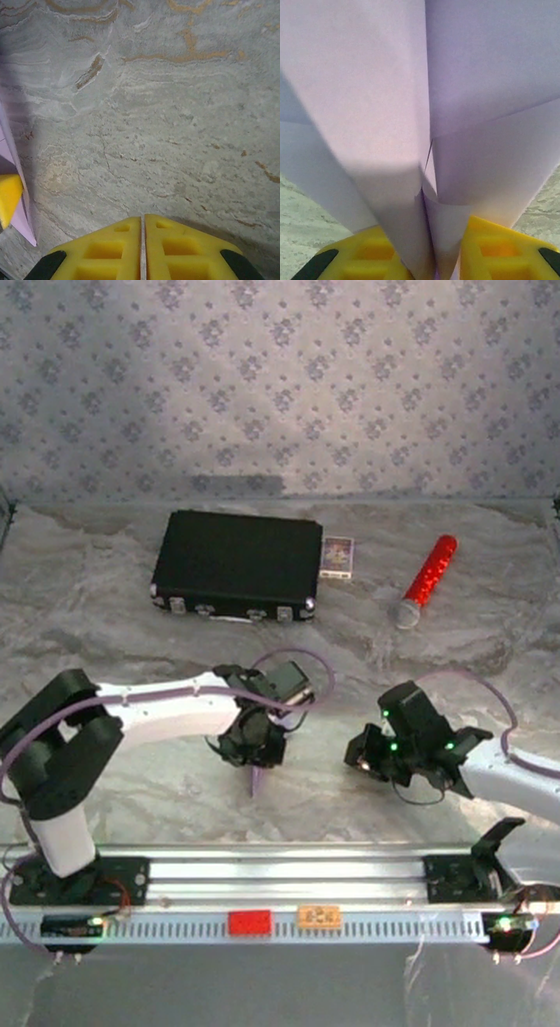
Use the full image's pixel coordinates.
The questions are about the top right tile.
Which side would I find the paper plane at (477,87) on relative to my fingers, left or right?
Right.

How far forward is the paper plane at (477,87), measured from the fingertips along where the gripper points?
About 0.6 cm.

